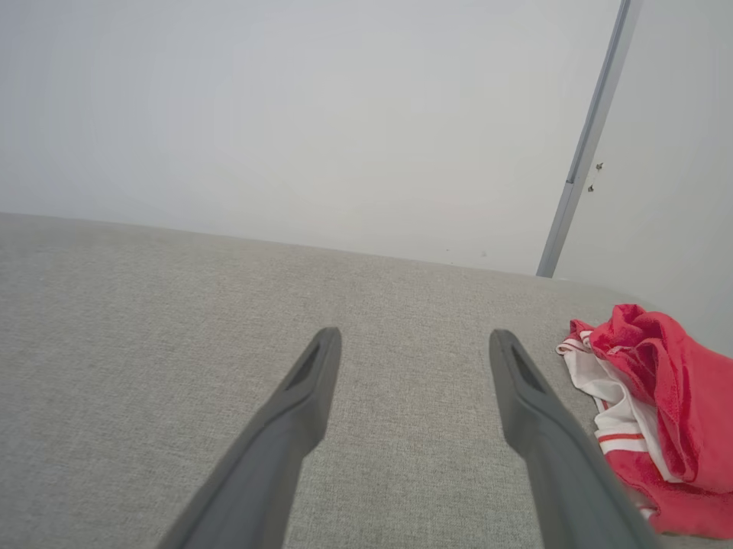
Prompt: Work out how far the point at (578,309) is from the camera's viewpoint. I need it in cm. Digits only.
Response: 38.9

Prompt: Check which of the point at (148,405) and the point at (475,104) is farther from the camera.
Response: point at (475,104)

Prompt: How far away does the point at (647,171) sit from the point where this was shot? I need it in cm. Digits only.
Response: 59.7

Prompt: What is the distance between the camera and the point at (719,414)? I need it in cm. Digits only.
Response: 21.7

